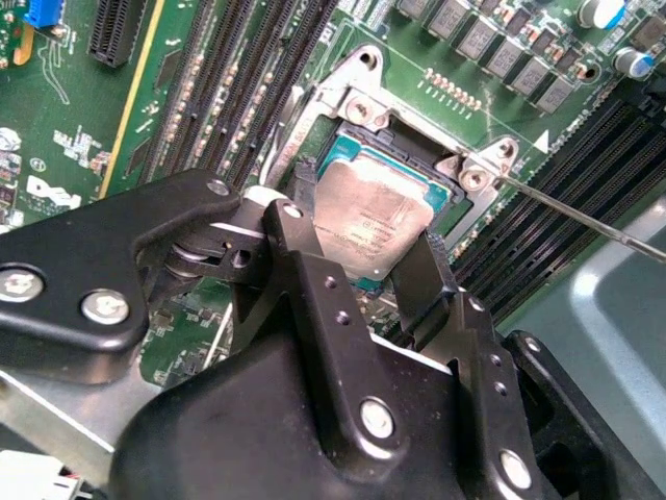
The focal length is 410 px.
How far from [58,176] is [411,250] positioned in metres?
0.130

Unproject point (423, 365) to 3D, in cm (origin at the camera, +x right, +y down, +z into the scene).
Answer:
(2.0, 2.5, 8.8)

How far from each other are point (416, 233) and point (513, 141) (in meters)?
0.045

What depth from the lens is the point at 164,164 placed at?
0.460ft

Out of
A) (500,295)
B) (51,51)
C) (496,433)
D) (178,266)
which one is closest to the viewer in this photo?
(496,433)

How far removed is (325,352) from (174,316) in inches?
5.51

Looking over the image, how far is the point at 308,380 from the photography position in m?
0.068

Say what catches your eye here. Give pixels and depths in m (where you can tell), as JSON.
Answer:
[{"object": "thin latch lever", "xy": [583, 215]}, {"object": "open motherboard socket", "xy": [359, 109], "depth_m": 0.129}, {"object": "cpu", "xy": [375, 215], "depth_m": 0.143}]

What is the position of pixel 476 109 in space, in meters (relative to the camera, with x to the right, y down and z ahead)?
(0.047, -0.045, 0.133)

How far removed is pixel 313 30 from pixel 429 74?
3.7 cm

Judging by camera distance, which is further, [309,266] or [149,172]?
[149,172]

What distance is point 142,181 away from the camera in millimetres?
143

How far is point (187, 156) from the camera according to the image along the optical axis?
0.139 metres

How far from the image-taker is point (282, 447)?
5.7 cm

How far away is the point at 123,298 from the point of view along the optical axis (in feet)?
0.210

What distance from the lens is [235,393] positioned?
0.060 metres

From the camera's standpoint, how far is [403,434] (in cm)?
6.1

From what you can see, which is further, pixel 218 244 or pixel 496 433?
pixel 218 244
